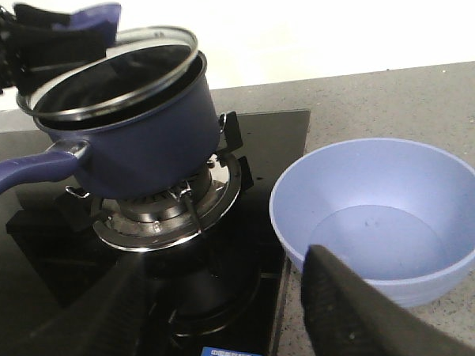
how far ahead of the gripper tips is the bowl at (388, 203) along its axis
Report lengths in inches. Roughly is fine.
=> 8 inches ahead.
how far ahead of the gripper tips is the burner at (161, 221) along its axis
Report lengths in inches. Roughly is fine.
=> 10 inches ahead.
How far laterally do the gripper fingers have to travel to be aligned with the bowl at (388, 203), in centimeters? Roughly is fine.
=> It comes to 15 centimeters to the right.
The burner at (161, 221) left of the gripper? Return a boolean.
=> true
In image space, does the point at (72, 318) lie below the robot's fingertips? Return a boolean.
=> True.
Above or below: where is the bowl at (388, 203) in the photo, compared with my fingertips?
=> In the photo, the bowl at (388, 203) is above the fingertips.
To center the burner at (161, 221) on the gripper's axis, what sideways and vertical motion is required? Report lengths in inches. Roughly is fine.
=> Move 2 inches to the left and 5 inches down.
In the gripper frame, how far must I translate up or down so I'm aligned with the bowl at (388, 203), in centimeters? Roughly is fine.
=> In the end effector's frame, the vertical correction needed to align with the bowl at (388, 203) is 8 centimeters down.
